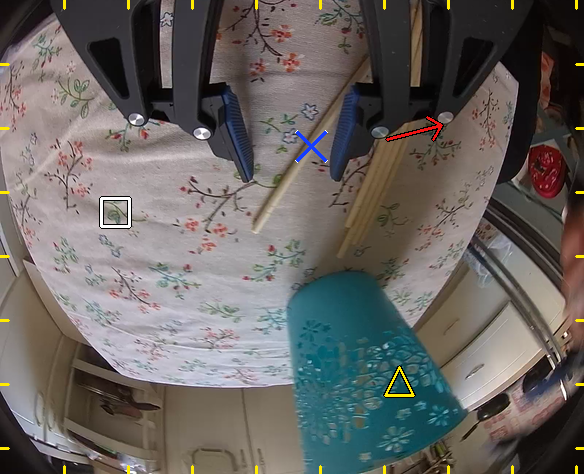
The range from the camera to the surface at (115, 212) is 0.12 m.
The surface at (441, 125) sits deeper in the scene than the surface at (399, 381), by 0.03 m.
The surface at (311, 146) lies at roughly 0.12 m from the camera.
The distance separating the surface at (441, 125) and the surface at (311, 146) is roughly 0.10 m.
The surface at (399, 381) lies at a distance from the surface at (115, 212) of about 0.21 m.
